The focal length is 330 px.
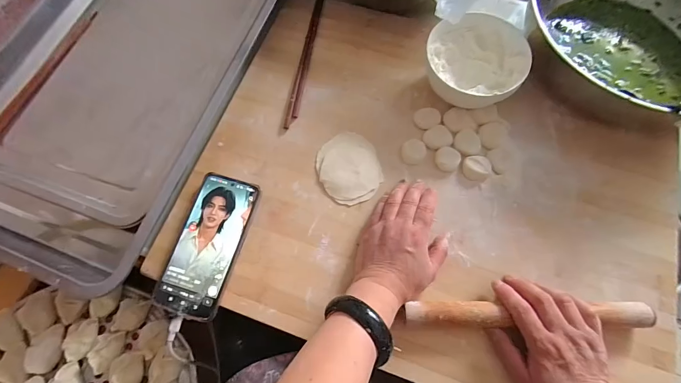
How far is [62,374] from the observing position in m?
0.40

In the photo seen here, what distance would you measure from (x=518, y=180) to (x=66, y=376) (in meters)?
0.60

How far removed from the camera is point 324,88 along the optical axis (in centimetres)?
47.0

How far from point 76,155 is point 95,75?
0.448ft

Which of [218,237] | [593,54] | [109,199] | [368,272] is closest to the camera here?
[368,272]

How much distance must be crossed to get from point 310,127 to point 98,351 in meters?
0.38

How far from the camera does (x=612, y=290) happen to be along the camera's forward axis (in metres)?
0.37

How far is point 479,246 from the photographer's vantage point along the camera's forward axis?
0.40m

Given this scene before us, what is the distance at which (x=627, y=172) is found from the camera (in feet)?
1.40

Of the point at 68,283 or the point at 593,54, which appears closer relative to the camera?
the point at 68,283

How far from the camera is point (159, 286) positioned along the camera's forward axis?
14.90 inches

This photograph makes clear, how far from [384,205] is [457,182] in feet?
0.34

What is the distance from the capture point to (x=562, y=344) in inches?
12.59

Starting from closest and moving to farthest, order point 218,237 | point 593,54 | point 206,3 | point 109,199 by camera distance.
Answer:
1. point 218,237
2. point 109,199
3. point 593,54
4. point 206,3

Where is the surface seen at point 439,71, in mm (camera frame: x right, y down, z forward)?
(135, -163, 448)

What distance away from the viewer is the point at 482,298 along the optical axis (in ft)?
1.23

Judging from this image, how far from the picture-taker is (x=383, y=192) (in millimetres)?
415

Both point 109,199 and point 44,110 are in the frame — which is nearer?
point 109,199

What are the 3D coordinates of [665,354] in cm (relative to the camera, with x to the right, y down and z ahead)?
(34.7, 17.4, 35.2)

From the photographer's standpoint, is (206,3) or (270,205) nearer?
(270,205)

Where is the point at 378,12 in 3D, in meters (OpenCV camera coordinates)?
(0.059, -0.278, 0.513)

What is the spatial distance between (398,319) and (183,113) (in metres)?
0.39

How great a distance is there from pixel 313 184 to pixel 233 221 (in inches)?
4.24
